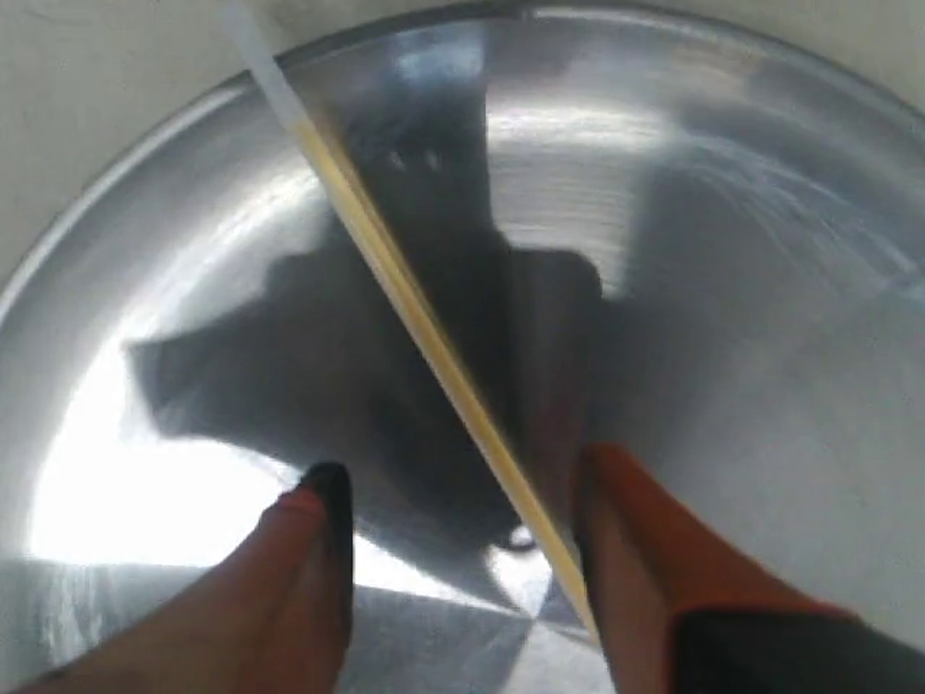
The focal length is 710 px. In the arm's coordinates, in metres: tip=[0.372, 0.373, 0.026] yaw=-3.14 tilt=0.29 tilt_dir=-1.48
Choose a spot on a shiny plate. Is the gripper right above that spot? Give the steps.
Shiny plate: pixel (723, 217)
Spot straight below the gripper: (468, 462)
Error right in the image ≈ 0.053 m
Error up in the image ≈ 0.054 m
Image right, in the arm's axes = (cos(yaw), sin(yaw)) = (cos(-3.14), sin(-3.14)) = (-1.000, -0.002)
Image up, in the arm's axes = (-sin(yaw), cos(yaw)) = (0.002, -1.000)
Move = error right × image right + error up × image up = 0.053 × (-1.000, -0.002) + 0.054 × (0.002, -1.000) = (-0.053, -0.054) m
Goal = tip + move = (0.372, 0.373) + (-0.053, -0.054) = (0.319, 0.319) m
Length of the move = √((-0.053)² + (-0.054)²) = 0.076 m
Lined up (within 0.02 m)? 0.076 ≥ 0.02, so no
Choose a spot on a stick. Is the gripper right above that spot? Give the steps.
Stick: pixel (392, 276)
Spot straight below the gripper: (468, 462)
Error right in the image ≈ -0.017 m
Error up in the image ≈ 0.040 m
Image right, in the arm's axes = (cos(yaw), sin(yaw)) = (cos(-3.14), sin(-3.14)) = (-1.000, -0.002)
Image up, in the arm's axes = (-sin(yaw), cos(yaw)) = (0.002, -1.000)
Move = error right × image right + error up × image up = -0.017 × (-1.000, -0.002) + 0.040 × (0.002, -1.000) = (0.017, -0.040) m
Goal = tip + move = (0.372, 0.373) + (0.017, -0.040) = (0.389, 0.333) m
Length of the move = √(0.017² + (-0.040)²) = 0.043 m
Lined up (within 0.02 m)? 0.043 ≥ 0.02, so no
